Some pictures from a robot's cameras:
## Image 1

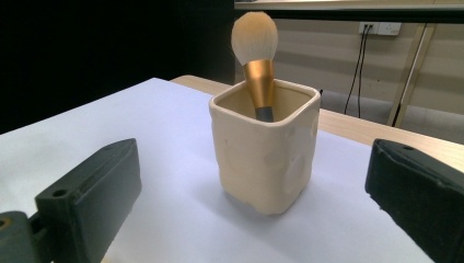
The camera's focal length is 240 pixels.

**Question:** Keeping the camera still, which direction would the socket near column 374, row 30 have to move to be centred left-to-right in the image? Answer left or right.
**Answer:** left

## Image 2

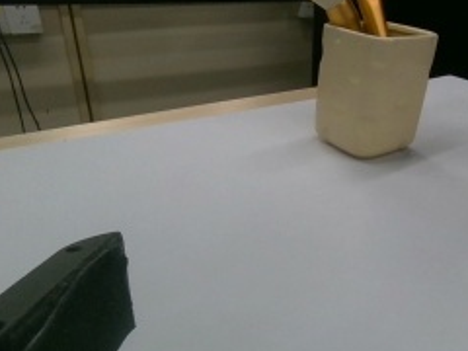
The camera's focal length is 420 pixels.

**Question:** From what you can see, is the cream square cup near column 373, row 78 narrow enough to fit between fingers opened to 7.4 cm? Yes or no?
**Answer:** No.

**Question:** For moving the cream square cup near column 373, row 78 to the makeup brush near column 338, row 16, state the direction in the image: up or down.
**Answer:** up

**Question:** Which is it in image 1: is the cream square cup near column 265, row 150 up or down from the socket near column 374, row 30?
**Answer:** down

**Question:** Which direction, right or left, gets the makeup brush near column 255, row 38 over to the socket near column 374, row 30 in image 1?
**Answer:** right

